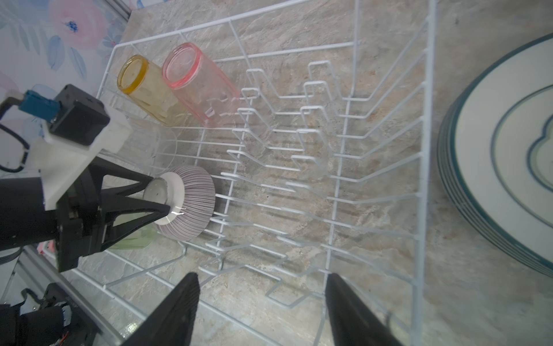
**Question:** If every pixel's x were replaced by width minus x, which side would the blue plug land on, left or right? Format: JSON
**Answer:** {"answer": "right"}

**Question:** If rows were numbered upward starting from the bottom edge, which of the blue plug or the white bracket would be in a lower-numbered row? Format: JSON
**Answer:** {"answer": "the white bracket"}

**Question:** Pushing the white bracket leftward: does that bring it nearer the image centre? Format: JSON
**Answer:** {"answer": "no"}

